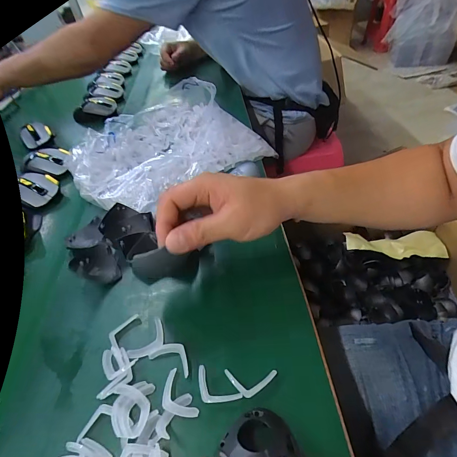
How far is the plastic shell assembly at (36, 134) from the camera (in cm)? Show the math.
Edge pixels: (22, 142), (49, 127)
Physical span ≈ 6.8 cm
Apparent span = sqrt((49 - 22)^2 + (142 - 127)^2) = 31 px
Focal length ≈ 300 px
Depth = focal length * physical span / apparent span = 300 * 6.8 / 31 = 65.8 cm
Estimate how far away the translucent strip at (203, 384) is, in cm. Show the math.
Edge pixels: (198, 366), (241, 398)
Physical span ≈ 4.8 cm
Apparent span = sqrt((241 - 198)^2 + (398 - 366)^2) = 54 px
Depth = focal length * physical span / apparent span = 300 * 4.8 / 54 = 26.7 cm
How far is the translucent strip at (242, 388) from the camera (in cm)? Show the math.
Edge pixels: (224, 373), (277, 374)
Physical span ≈ 4.8 cm
Apparent span = sqrt((277 - 224)^2 + (374 - 373)^2) = 53 px
Depth = focal length * physical span / apparent span = 300 * 4.8 / 53 = 27.2 cm
